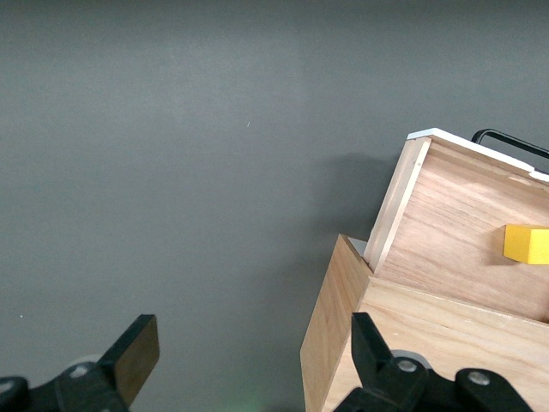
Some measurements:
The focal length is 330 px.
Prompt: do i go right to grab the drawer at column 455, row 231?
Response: Yep.

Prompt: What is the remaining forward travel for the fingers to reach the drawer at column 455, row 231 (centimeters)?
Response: About 33.2 cm.

